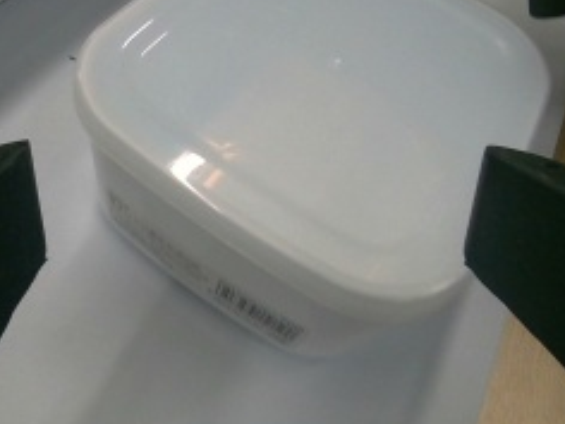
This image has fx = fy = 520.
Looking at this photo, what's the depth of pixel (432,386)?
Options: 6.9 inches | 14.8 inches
6.9 inches

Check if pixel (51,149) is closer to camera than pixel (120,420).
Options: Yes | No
No

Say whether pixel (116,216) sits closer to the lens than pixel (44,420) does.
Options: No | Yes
No

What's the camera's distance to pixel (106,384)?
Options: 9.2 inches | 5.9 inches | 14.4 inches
5.9 inches

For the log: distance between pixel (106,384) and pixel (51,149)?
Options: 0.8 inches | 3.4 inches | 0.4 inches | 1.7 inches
3.4 inches

